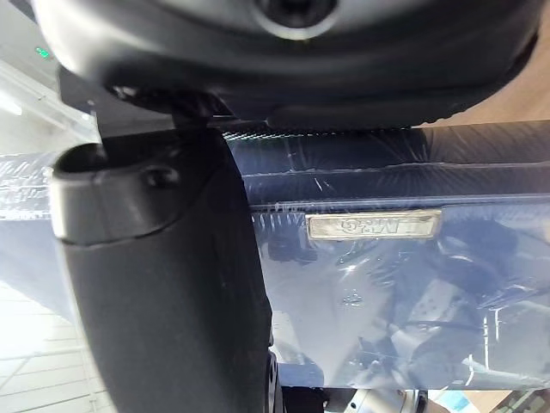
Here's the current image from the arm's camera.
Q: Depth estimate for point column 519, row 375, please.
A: About 14.5 cm
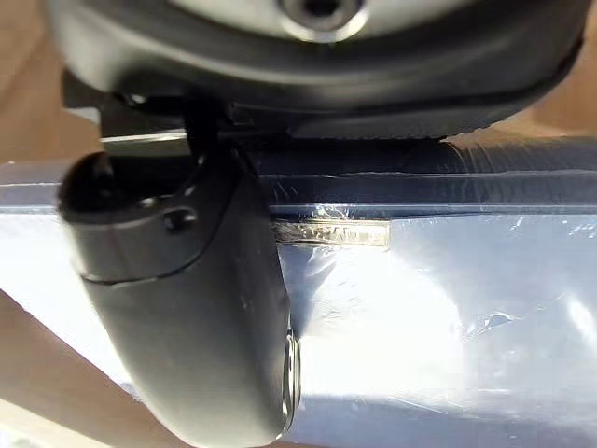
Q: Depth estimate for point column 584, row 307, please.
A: About 8.4 cm
